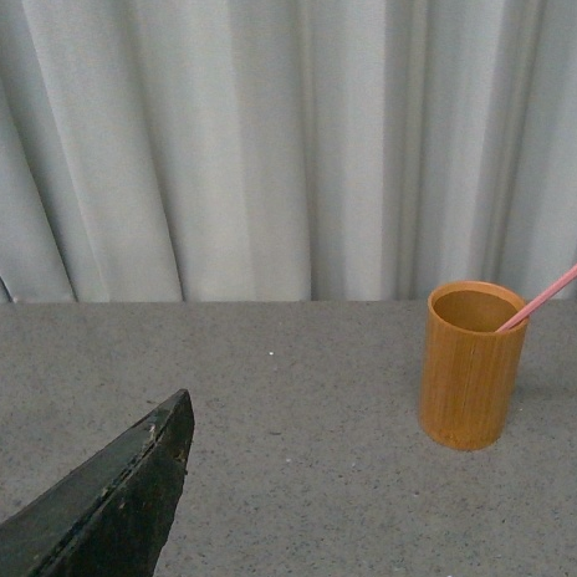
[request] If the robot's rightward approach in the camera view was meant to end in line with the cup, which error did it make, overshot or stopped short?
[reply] stopped short
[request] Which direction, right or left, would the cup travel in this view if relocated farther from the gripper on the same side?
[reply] right
